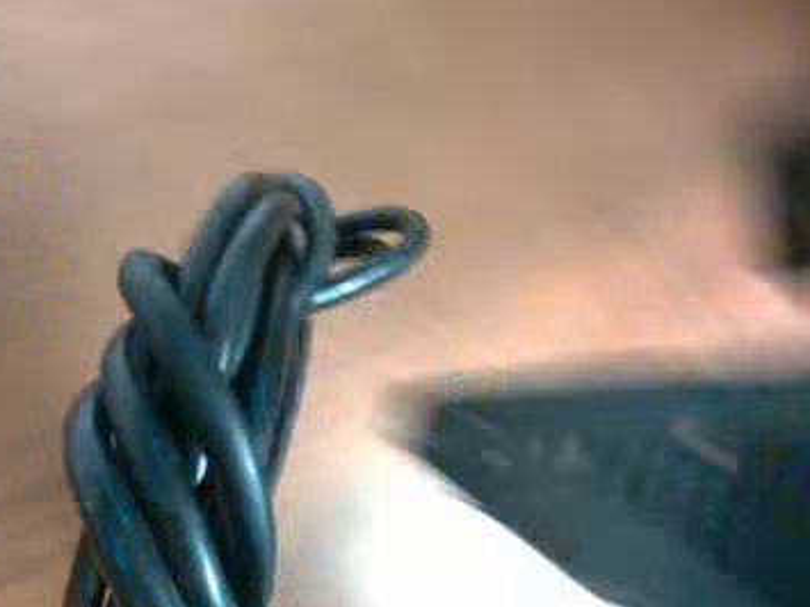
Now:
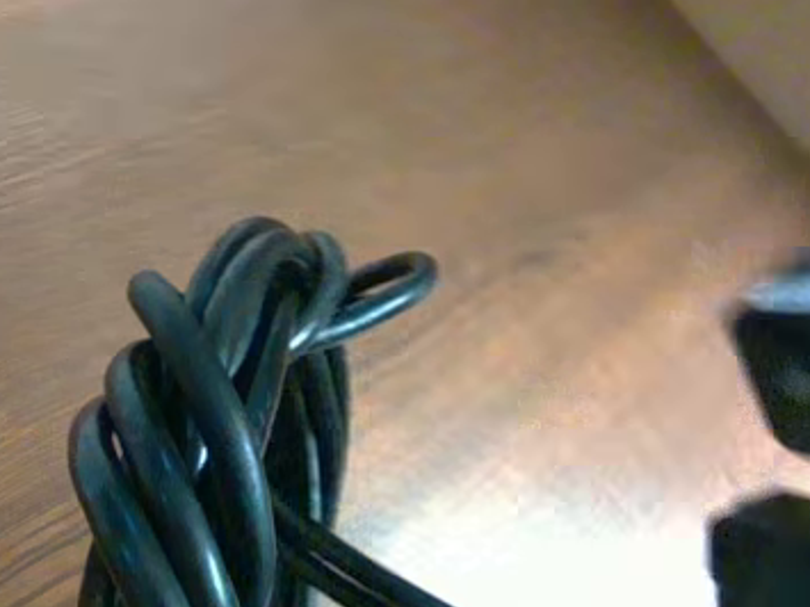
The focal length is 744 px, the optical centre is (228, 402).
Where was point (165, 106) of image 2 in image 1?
[199, 26]
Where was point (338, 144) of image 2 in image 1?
[388, 76]
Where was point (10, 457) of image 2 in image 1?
[3, 391]
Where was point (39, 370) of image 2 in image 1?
[41, 302]
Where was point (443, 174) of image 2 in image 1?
[503, 114]
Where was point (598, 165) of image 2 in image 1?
[681, 113]
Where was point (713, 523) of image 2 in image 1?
moved
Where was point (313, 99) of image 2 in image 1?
[364, 25]
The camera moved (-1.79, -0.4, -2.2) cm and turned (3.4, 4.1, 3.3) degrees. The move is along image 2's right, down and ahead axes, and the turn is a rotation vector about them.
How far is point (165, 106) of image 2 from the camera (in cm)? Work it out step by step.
In image 1: (199, 26)
Lens distortion: small
With the camera's turn undone = (199, 26) rotated by (-3.4, -4.1, -3.3) degrees = (127, 81)
Disparity in x = 127 - 165 = -38 px
Pixels from centre = 127 - 228 = -101 px
Depth = (focal length · move right - pixels from centre · move ahead) / disparity = (744 · (-1.79) - (-101) · (-2.2)) / (-38) = (-1331.76 - 222.2) / (-38) = -1553.96 / (-38) = 40.9 cm
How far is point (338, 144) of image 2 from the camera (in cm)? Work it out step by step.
In image 1: (388, 76)
Lens distortion: small
With the camera's turn undone = (388, 76) rotated by (-3.4, -4.1, -3.3) degrees = (313, 124)
Disparity in x = 313 - 338 = -25 px
Pixels from centre = 313 - 228 = 85 px
Depth = (focal length · move right - pixels from centre · move ahead) / disparity = (744 · (-1.79) - 85 · (-2.2)) / (-25) = (-1331.76 - (-187)) / (-25) = -1144.76 / (-25) = 45.8 cm
